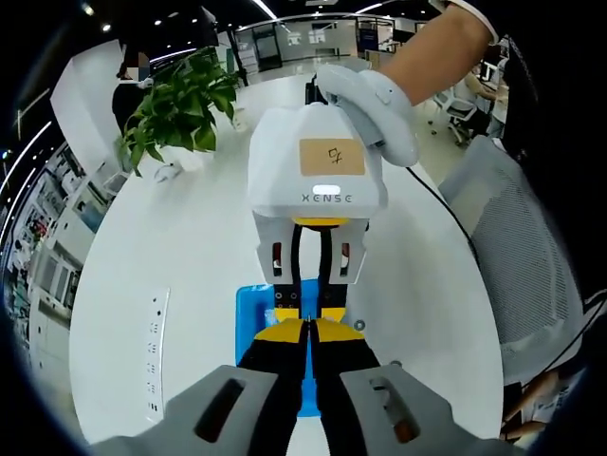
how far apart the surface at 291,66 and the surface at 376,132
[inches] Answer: A string stretched from the surface at 291,66 to the surface at 376,132 would measure 237.5 inches.
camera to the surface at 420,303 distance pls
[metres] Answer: The surface at 420,303 lies at roughly 0.245 metres from the camera.
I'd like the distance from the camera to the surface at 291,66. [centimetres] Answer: Along the camera's viewing axis, the surface at 291,66 is 417.4 centimetres out.
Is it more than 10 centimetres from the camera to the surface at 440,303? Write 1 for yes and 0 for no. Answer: 1
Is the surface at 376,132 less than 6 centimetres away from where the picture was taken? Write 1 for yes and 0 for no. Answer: 0
